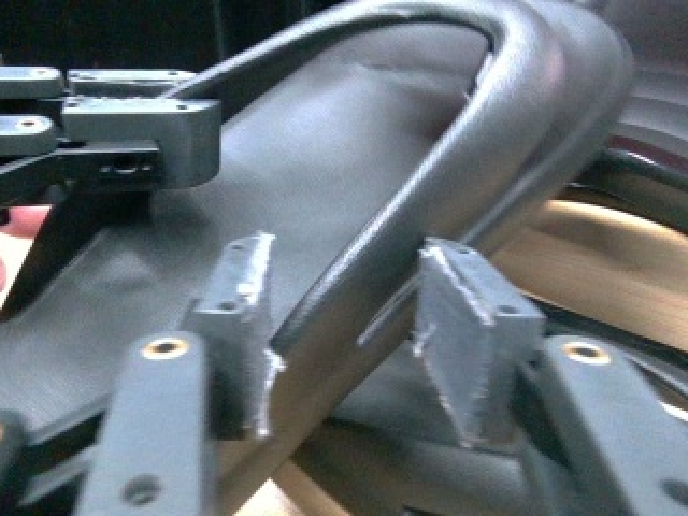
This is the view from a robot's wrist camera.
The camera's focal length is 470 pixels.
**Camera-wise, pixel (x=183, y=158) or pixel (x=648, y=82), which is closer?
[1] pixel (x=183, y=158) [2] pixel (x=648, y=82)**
[1] pixel (x=183, y=158)

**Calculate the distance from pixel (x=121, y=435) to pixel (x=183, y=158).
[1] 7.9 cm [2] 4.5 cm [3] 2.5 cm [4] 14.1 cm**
[1] 7.9 cm

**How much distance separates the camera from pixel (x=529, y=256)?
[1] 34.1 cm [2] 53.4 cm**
[1] 34.1 cm

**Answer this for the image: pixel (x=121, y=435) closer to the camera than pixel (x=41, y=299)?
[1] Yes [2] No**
[1] Yes

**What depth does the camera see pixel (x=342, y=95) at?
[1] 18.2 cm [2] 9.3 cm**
[1] 18.2 cm

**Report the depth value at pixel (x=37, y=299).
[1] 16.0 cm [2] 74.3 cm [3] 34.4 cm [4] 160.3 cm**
[1] 16.0 cm

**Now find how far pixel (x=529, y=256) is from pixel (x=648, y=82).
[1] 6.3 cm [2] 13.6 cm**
[2] 13.6 cm

